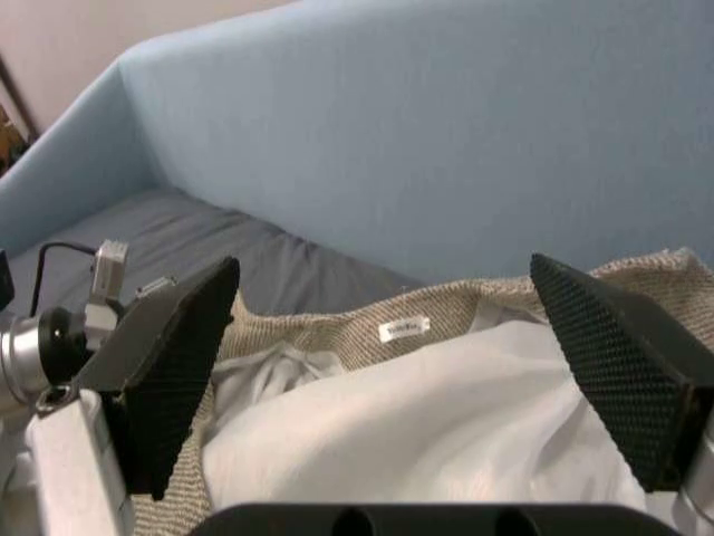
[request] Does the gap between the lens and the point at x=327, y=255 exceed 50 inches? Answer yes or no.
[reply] No.
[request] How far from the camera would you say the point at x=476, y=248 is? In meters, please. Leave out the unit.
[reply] 0.582
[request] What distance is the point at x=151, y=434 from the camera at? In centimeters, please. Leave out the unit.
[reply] 7.7
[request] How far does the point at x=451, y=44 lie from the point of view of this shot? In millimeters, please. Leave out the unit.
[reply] 492
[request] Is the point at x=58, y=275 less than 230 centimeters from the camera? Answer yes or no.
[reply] Yes.
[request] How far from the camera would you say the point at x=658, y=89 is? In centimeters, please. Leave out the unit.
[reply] 37.1
